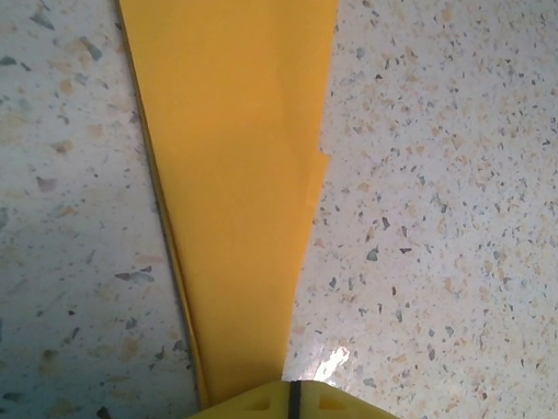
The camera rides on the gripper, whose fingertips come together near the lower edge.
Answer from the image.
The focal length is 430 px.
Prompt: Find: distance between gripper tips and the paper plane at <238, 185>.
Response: Around 5.0 centimetres, I'd say.

